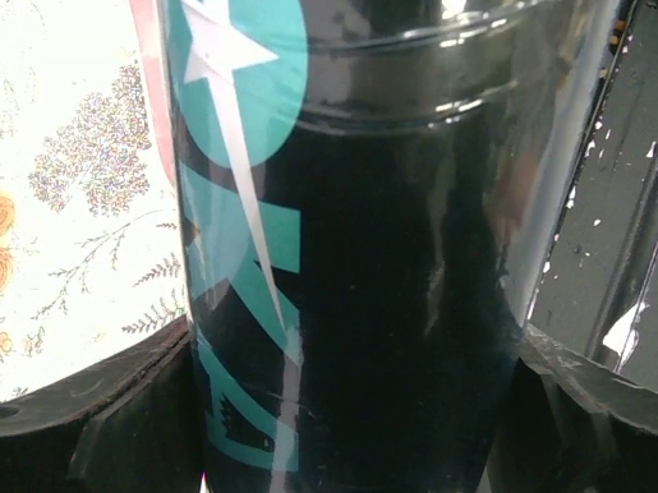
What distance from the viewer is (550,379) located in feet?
0.287

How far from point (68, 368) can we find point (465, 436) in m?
0.342

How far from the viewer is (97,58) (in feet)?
1.342

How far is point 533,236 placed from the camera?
83 millimetres

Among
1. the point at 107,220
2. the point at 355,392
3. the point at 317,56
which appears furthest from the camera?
the point at 107,220

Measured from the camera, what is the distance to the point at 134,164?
0.390m

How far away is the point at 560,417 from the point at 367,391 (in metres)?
0.030

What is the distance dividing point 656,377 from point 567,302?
0.217ft

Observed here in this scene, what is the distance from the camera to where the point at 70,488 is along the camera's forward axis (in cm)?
6.5

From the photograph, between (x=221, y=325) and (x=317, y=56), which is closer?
(x=317, y=56)

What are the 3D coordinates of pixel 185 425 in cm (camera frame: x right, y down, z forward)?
(-2.7, 3.4, 10.5)

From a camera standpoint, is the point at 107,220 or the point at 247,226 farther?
the point at 107,220

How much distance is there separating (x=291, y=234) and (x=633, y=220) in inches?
12.66

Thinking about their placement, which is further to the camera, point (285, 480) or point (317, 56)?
point (285, 480)

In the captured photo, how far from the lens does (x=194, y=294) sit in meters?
0.095

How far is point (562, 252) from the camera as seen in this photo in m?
0.336

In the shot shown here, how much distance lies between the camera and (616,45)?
35.5 cm

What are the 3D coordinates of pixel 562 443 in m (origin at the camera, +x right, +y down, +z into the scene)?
(0.035, 0.029, 0.079)

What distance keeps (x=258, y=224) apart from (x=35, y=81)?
41.1cm

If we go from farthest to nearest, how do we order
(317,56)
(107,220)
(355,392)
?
(107,220), (355,392), (317,56)

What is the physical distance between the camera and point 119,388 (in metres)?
0.086

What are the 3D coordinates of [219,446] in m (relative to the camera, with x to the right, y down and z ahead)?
(-0.021, 0.038, 0.105)

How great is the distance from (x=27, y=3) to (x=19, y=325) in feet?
0.796
